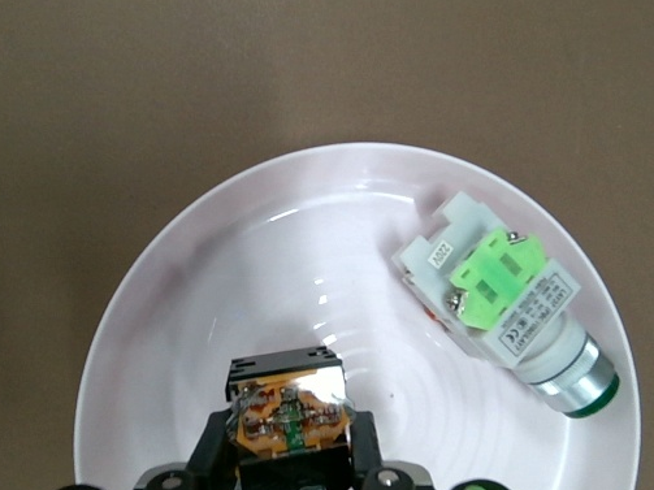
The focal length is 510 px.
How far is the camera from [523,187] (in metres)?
0.194

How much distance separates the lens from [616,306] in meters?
0.195

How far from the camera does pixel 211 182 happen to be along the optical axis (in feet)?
0.576

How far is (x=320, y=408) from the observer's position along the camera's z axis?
0.142 m

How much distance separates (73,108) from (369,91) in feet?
0.341

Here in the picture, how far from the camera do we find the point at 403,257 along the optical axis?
0.539 ft

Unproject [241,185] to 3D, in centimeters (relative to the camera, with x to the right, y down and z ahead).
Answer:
(-2.8, -1.9, 16.2)

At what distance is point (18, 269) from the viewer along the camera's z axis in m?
0.163

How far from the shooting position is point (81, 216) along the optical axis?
168mm

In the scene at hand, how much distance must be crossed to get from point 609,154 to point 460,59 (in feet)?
0.232

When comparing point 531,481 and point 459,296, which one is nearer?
point 459,296

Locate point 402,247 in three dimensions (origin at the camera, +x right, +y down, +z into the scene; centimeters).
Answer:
(2.6, 0.1, 17.1)

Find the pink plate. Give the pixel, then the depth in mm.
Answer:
[165, 321], 162 mm

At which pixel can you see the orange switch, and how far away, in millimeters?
(285,416), 141 millimeters

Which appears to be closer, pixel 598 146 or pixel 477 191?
pixel 477 191

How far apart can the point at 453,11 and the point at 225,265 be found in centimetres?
13.0

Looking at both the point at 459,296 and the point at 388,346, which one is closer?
the point at 459,296

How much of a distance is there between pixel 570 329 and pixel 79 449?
0.157 m

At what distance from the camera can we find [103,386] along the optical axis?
0.152m
